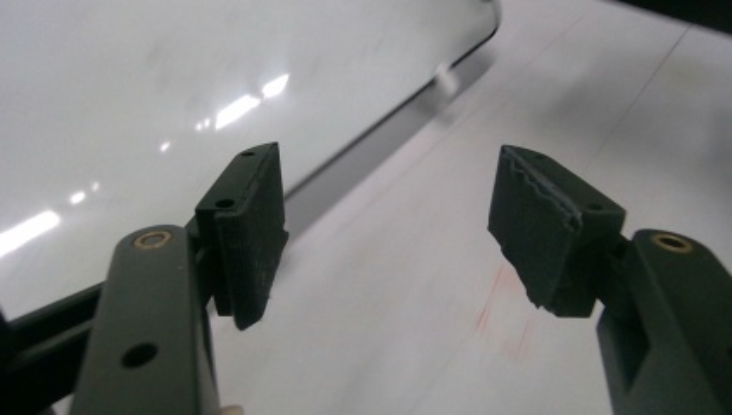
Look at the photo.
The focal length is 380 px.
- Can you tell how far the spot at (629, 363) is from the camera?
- about 2.7 inches
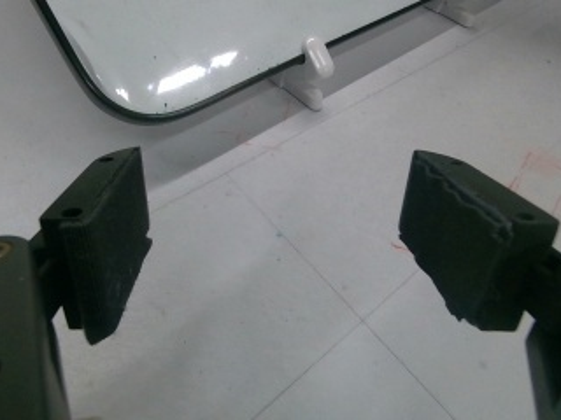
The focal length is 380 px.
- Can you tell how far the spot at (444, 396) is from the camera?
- about 5.6 inches
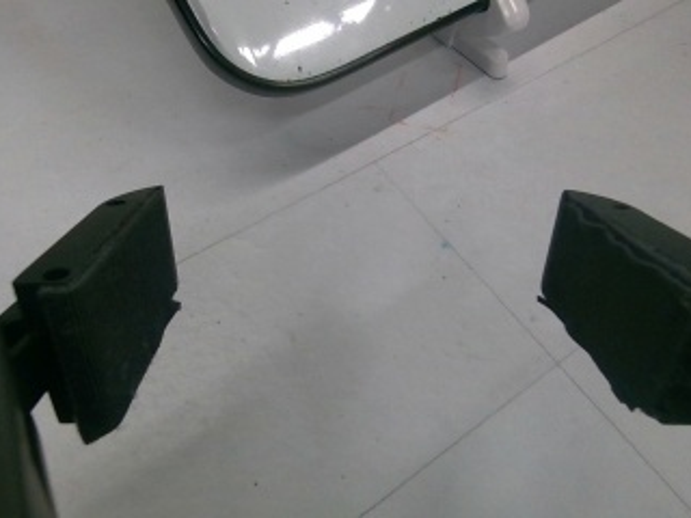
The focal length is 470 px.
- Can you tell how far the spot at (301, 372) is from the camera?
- about 5.4 inches
